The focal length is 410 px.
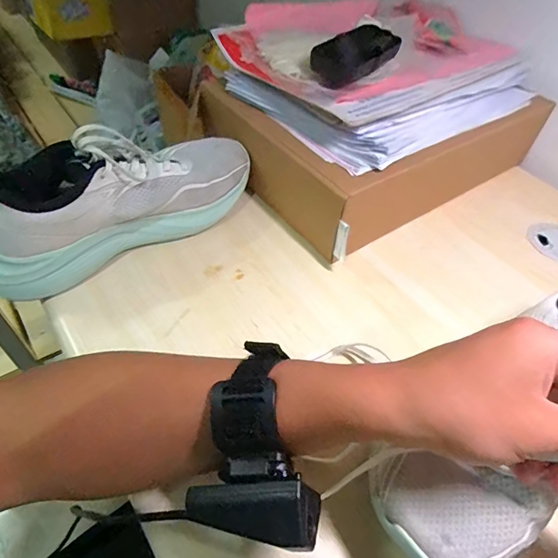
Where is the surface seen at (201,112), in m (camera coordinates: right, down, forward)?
(-0.097, -0.207, 0.516)

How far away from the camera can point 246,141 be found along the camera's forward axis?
0.479 m

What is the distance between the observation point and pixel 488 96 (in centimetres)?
47.1

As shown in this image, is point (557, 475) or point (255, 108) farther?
point (255, 108)

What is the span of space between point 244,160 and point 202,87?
0.374 ft

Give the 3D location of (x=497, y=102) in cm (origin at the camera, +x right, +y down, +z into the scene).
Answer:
(25.3, -20.5, 48.0)

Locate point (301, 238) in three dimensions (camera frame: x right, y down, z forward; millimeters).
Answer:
(25, -44, 449)

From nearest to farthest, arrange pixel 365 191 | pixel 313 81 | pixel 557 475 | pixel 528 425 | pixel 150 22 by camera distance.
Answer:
1. pixel 528 425
2. pixel 557 475
3. pixel 365 191
4. pixel 313 81
5. pixel 150 22

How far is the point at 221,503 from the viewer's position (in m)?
0.226

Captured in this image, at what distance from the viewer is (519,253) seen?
18.23 inches

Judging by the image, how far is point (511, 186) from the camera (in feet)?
1.770

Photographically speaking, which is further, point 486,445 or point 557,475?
point 557,475

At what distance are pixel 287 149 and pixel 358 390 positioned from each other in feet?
0.992

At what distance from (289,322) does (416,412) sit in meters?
0.185

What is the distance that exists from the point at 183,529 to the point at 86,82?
1332 millimetres

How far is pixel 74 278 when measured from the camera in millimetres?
378

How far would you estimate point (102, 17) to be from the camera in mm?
1024

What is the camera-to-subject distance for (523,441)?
18.9cm

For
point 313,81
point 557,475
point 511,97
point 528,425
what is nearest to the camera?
point 528,425

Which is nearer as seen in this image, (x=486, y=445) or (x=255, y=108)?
(x=486, y=445)

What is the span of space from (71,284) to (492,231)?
0.451m

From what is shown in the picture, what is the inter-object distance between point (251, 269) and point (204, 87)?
232mm

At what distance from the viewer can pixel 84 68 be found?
4.633 feet
